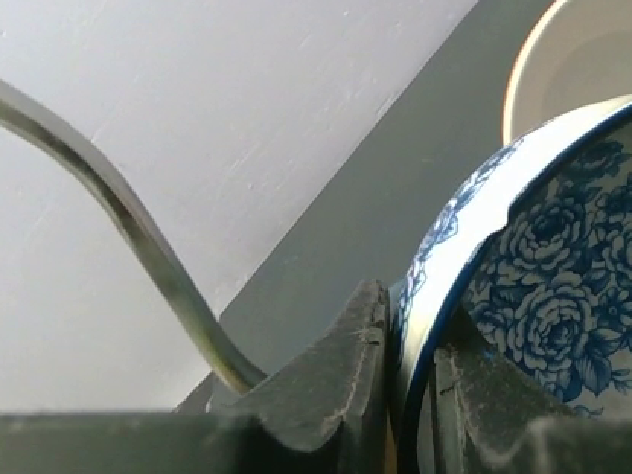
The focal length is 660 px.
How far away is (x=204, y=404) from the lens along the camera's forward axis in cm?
74.9

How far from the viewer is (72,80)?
0.621 m

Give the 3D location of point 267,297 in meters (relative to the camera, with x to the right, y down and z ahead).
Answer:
(-0.041, 0.055, 0.614)

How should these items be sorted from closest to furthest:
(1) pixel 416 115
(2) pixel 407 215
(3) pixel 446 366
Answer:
1. (3) pixel 446 366
2. (2) pixel 407 215
3. (1) pixel 416 115

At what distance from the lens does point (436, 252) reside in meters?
0.109

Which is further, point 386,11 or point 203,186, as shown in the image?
point 203,186

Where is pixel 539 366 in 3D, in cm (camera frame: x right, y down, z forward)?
(5.9, 3.4, 16.8)

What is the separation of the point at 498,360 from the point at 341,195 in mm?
494

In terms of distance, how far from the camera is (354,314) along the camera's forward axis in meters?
0.119

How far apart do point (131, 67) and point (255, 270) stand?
24.1 cm

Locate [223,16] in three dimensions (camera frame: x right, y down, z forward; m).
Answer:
(-0.078, -0.192, 0.582)

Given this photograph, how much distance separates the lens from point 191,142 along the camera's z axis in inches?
25.58

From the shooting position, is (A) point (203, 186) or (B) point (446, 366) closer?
(B) point (446, 366)

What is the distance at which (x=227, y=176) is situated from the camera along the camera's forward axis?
2.191 ft

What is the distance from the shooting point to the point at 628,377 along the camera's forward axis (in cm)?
16.9

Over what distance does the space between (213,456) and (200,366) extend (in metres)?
0.796

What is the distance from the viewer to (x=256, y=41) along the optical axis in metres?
0.593

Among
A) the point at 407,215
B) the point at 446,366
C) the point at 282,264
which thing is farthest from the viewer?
the point at 282,264

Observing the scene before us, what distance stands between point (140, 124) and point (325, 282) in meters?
0.248

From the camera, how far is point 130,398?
0.840 meters

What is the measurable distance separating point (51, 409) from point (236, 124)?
449mm

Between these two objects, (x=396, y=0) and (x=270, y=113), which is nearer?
(x=396, y=0)

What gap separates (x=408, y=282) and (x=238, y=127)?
54.5 cm
